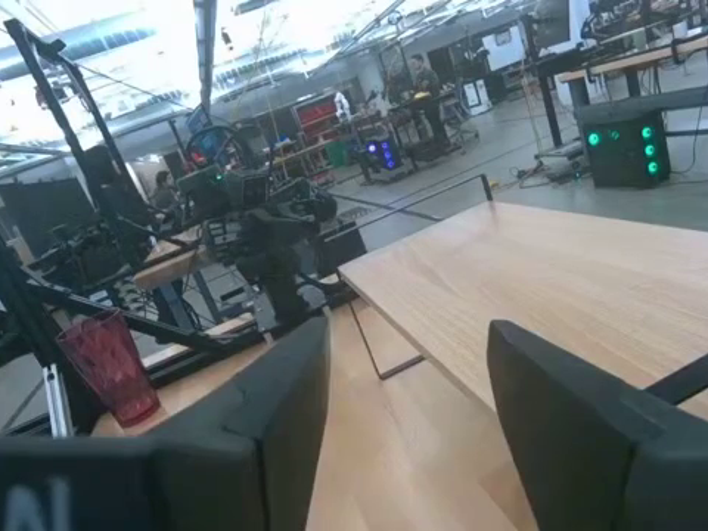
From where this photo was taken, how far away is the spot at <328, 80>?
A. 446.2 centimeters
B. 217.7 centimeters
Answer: A.
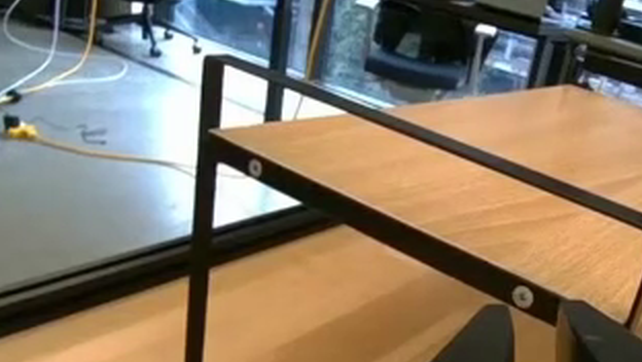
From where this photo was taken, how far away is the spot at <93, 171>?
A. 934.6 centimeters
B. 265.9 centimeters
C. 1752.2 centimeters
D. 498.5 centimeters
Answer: B.
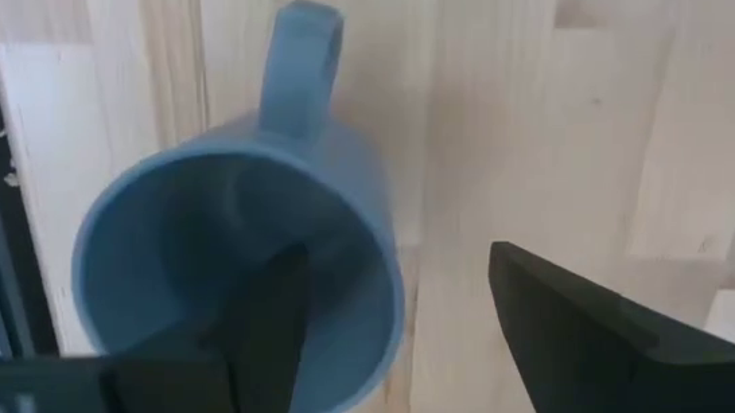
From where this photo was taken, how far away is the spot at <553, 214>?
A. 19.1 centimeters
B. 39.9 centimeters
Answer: A.
